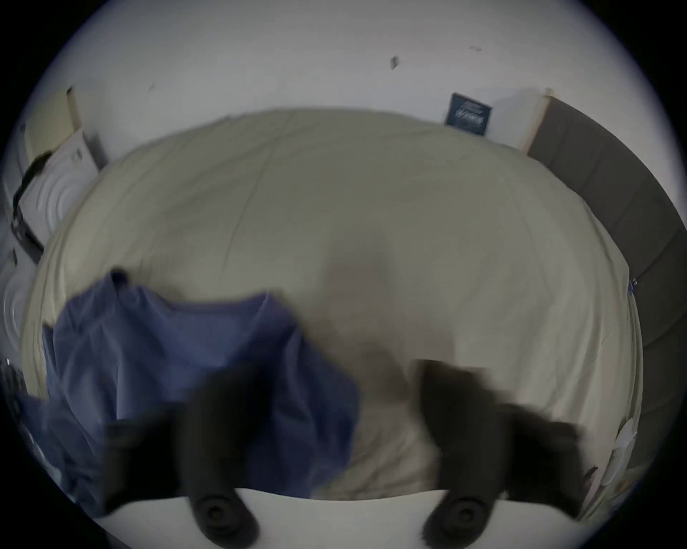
Comparing the spot at 373,346 with the spot at 236,233, the object at greater depth is the spot at 236,233.
The estimated depth of the spot at 424,117 from the camera is 21.6 inches.
Of the spot at 291,99 and the spot at 282,187, the shallower in depth is the spot at 282,187.
Seen from the camera, the spot at 281,178 lies at a depth of 8.0 inches.
As the crow flies, the spot at 494,128 to the spot at 424,117 is 12.0 inches.
The depth at the spot at 494,128 is 20.1 inches.
